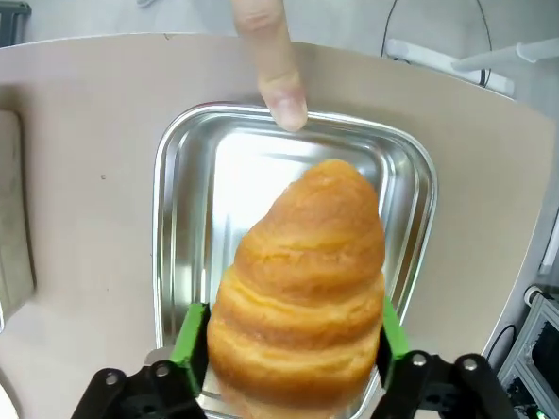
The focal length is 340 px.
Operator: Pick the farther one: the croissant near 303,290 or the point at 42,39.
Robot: The point at 42,39.
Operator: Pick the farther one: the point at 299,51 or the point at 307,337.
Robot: The point at 299,51.
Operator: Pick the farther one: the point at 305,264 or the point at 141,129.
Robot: The point at 141,129.
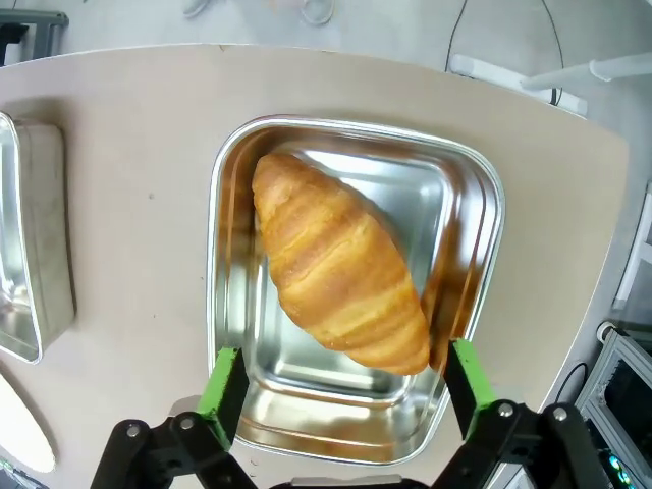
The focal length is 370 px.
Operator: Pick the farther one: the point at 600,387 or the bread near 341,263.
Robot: The point at 600,387.
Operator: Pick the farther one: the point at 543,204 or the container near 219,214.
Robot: The point at 543,204.
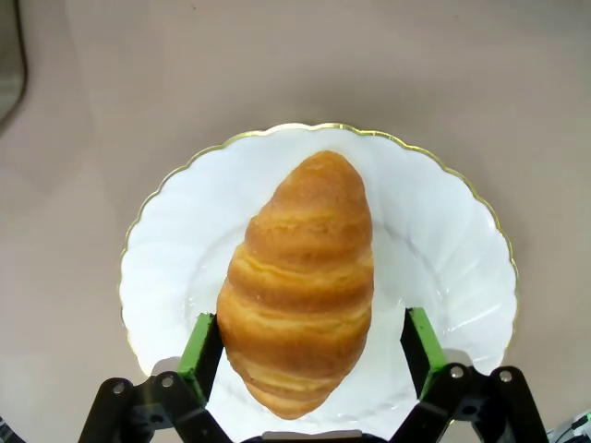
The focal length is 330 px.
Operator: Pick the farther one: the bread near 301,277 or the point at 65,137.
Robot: The point at 65,137.
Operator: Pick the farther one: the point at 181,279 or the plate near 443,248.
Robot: The point at 181,279.
